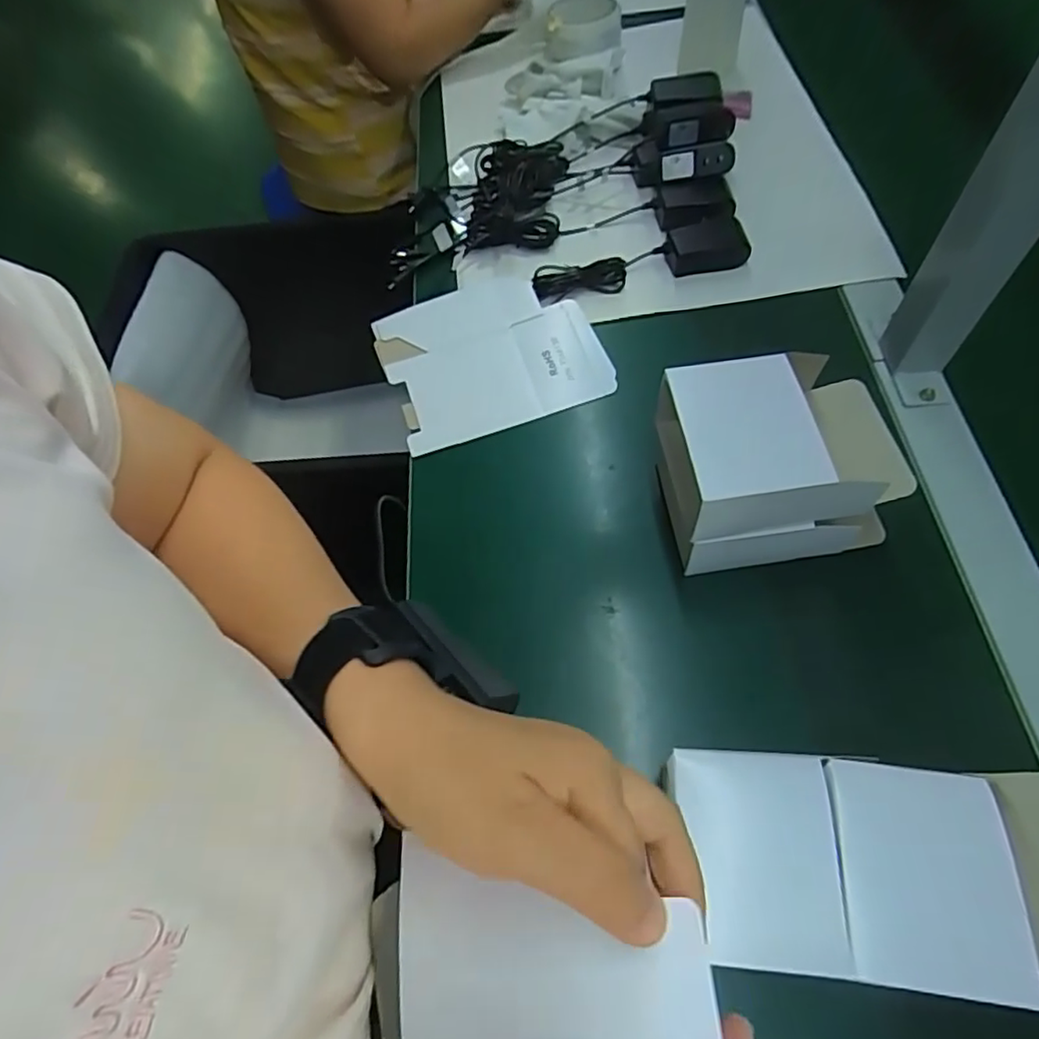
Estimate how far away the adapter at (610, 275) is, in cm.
60.1
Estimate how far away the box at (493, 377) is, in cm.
57.5
